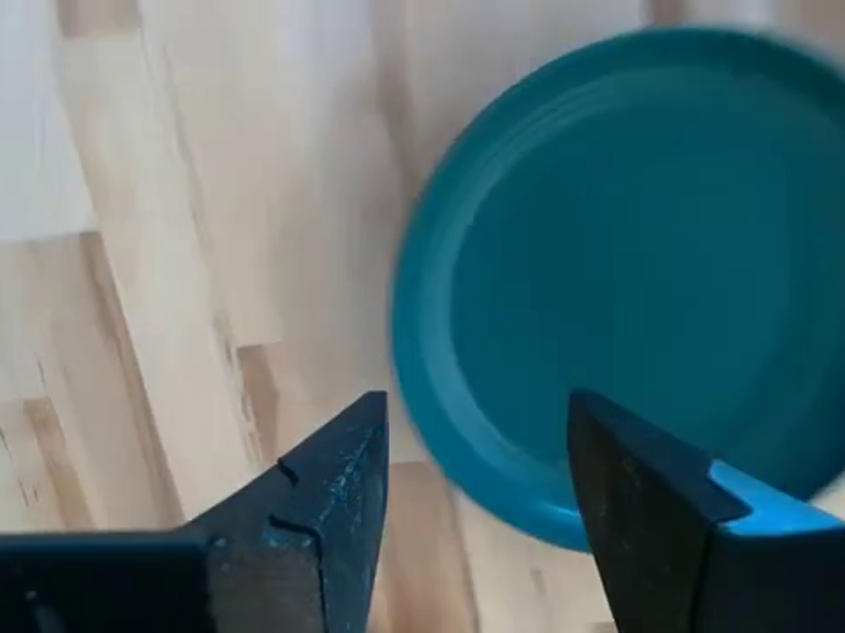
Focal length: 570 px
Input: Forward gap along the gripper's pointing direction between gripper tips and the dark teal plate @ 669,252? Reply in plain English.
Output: The forward distance from the fingertips along the tool axis to the dark teal plate @ 669,252 is 11.7 cm.
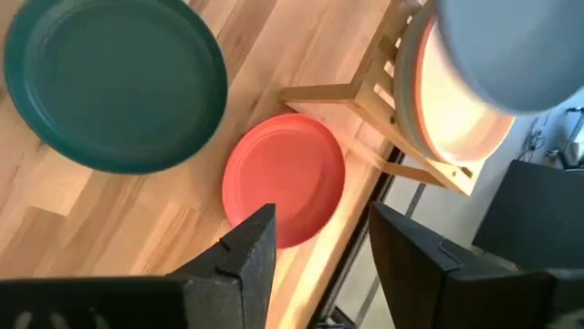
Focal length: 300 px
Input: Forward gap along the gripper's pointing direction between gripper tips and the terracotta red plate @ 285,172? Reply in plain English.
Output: The forward distance from the fingertips along the tool axis to the terracotta red plate @ 285,172 is 31.2 cm.
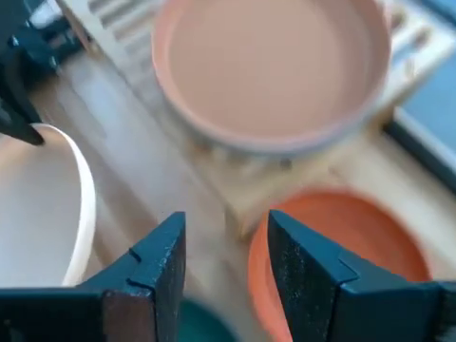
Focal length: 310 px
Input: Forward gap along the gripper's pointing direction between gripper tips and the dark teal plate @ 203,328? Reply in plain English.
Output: The forward distance from the fingertips along the tool axis to the dark teal plate @ 203,328 is 16.6 cm.
